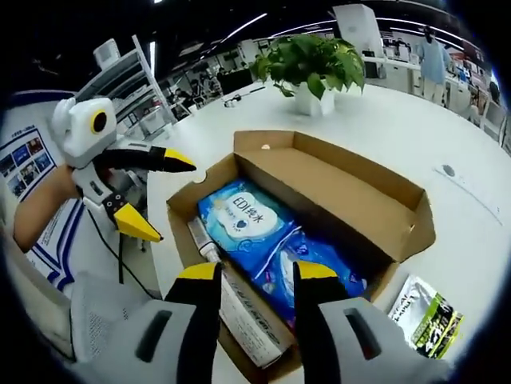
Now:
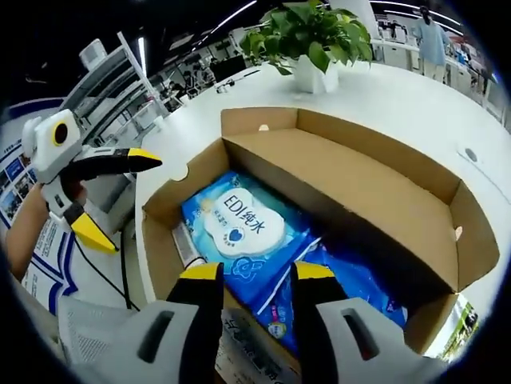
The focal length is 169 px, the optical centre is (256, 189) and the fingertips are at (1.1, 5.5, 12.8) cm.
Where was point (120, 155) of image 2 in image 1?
[156, 153]
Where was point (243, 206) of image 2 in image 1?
[247, 204]
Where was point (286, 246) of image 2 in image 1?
[277, 231]
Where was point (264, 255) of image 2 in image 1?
[262, 238]
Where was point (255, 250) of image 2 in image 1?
[255, 234]
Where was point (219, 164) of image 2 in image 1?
[230, 173]
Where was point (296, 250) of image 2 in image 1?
[283, 233]
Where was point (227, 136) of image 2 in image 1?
[237, 152]
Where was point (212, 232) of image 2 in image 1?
[224, 222]
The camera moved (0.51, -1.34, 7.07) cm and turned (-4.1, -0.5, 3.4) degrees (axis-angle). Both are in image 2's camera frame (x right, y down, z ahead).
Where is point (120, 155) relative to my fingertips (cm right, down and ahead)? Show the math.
In image 1: (156, 153)
Lens distortion: too large to triangulate
Depth ~ 15.5 cm
Right of the camera ~ -16.8 cm
Down from the camera ~ -4.1 cm
From the fingertips = (right, down, depth) - fingertips = (-16.8, -4.1, 15.5) - (1.1, 5.5, 12.8) = (-17.9, -9.6, 2.7) cm
Would the fingertips close on that exact spot? no
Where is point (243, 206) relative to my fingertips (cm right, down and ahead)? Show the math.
In image 1: (247, 204)
Lens distortion: too large to triangulate
Depth ~ 19.9 cm
Right of the camera = (x - centre x) * depth / focal length = (243 - 256) * 19.9 / 169 = -1.5 cm
Down from the camera = (y - centre y) * depth / focal length = (206 - 189) * 19.9 / 169 = 2.0 cm
From the fingertips = (right, down, depth) - fingertips = (-1.5, 2.0, 19.9) - (1.1, 5.5, 12.8) = (-2.6, -3.5, 7.1) cm
Would the fingertips close on that exact spot? no
